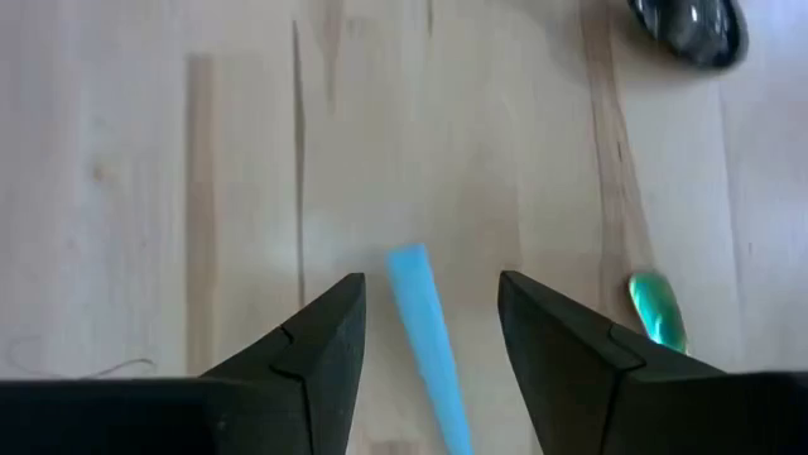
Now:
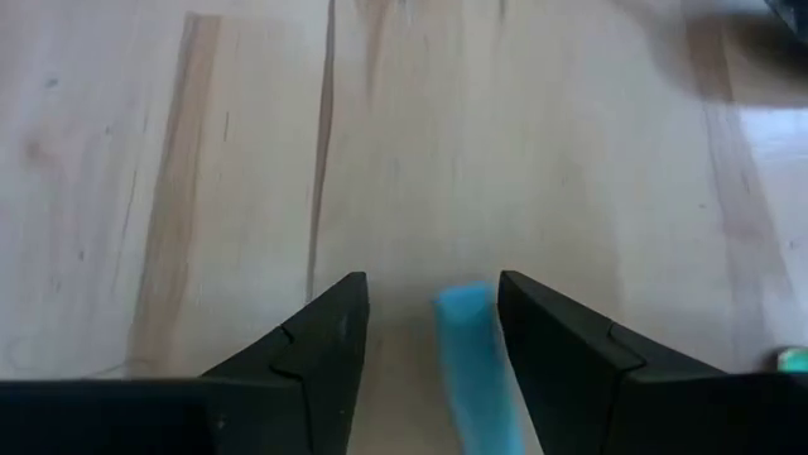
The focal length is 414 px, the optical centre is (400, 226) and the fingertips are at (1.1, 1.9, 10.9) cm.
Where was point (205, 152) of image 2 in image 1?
[215, 162]
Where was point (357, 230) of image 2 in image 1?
[331, 215]
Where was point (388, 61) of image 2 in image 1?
[342, 77]
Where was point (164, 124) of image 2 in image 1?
[183, 144]
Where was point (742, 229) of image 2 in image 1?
[614, 189]
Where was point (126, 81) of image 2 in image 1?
[151, 113]
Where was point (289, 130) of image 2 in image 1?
[273, 141]
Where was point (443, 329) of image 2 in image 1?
[396, 283]
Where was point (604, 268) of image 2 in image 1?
[508, 226]
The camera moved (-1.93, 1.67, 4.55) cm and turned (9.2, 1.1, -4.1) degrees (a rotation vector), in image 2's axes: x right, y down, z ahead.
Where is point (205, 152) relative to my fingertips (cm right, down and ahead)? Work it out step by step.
Same point in image 1: (215, 162)
Lens distortion: small
Without the rotation = (215, 162) rotated by (-9.2, -1.1, 4.1) degrees = (211, 215)
Disparity in y = 215 − 152 = 63 px
Pixels from centre = 215 − 226 = -11 px
Depth = (focal length × move down − pixels from centre × move ahead) / disparity = (414 × 1.67 − (-11) × 4.55) / 63 = (691.38 − (-50.05)) / 63 = 741.43 / 63 = 11.8 cm
Right of the camera = (x − centre x) × depth / focal length = (205 − 400) × 11.8 / 414 = -5.6 cm
Down from the camera = (y − centre y) × depth / focal length = (152 − 226) × 11.8 / 414 = -2.1 cm
From the fingertips = (right, down, depth) − fingertips = (-5.6, -2.1, 11.8) − (1.1, 1.9, 10.9) = (-6.7, -4.0, 0.9) cm
Would the fingertips close on that exact spot? no
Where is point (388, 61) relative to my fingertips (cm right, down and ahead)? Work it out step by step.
Same point in image 1: (342, 77)
Lens distortion: small
Without the rotation = (342, 77) rotated by (-9.2, -1.1, 4.1) degrees = (345, 144)
Disparity in y = 144 − 61 = 83 px
Pixels from centre = 144 − 226 = -82 px
Depth = (focal length × move down − pixels from centre × move ahead) / disparity = (414 × 1.67 − (-82) × 4.55) / 83 = (691.38 − (-373.1)) / 83 = 1064.48 / 83 = 12.8 cm
Right of the camera = (x − centre x) × depth / focal length = (388 − 400) × 12.8 / 414 = -0.4 cm
Down from the camera = (y − centre y) × depth / focal length = (61 − 226) × 12.8 / 414 = -5.1 cm
From the fingertips = (right, down, depth) − fingertips = (-0.4, -5.1, 12.8) − (1.1, 1.9, 10.9) = (-1.5, -7.0, 1.9) cm
Would the fingertips close on that exact spot? no
